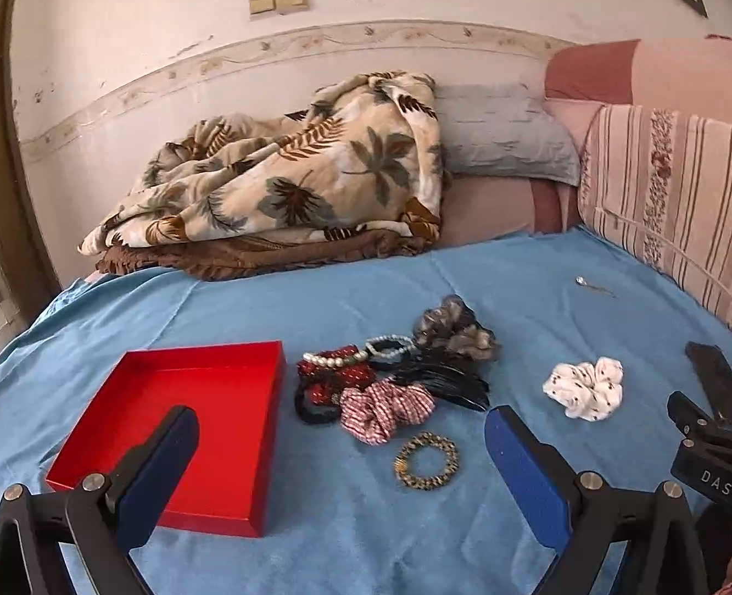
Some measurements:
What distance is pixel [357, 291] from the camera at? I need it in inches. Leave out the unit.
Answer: 22
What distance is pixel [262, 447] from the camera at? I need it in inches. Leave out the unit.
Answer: 10
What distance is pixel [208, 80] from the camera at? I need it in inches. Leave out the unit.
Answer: 30
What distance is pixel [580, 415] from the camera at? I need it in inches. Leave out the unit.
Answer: 11
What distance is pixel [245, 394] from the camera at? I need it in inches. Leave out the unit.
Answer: 14
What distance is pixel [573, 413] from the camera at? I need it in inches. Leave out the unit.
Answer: 11
